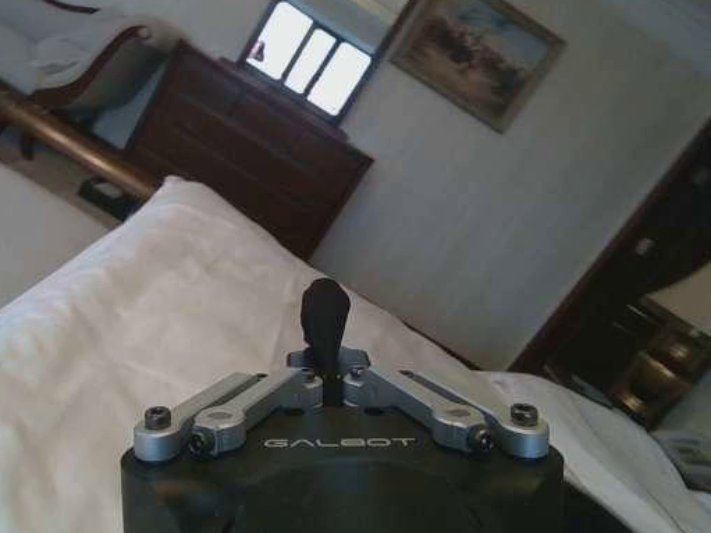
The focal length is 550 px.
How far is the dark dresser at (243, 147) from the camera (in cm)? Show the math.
Real size ≈ 113.9 cm
Endpoints: (153, 96), (344, 204)
Size in pixels = √((344 − 153)² + (204 − 96)²) = 219 px
Depth = focal length × real size / size in pixels = 550 × 113.9 / 219 = 286.1 cm
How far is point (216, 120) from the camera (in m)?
2.837
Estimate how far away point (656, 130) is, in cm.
321.0
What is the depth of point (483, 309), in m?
3.504
